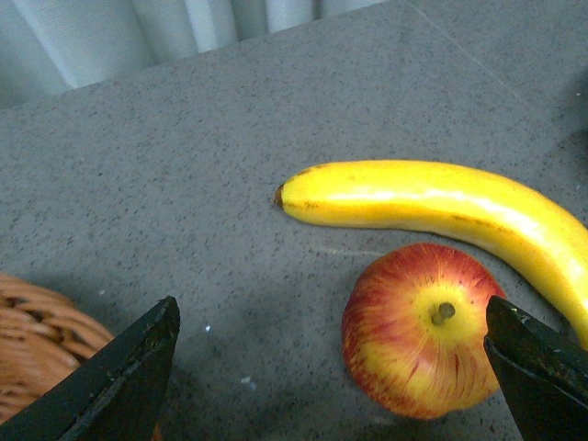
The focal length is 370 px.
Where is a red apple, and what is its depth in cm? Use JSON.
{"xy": [423, 333], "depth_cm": 13.3}
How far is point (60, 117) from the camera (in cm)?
30.4
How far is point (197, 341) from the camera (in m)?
0.200
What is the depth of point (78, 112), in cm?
30.6
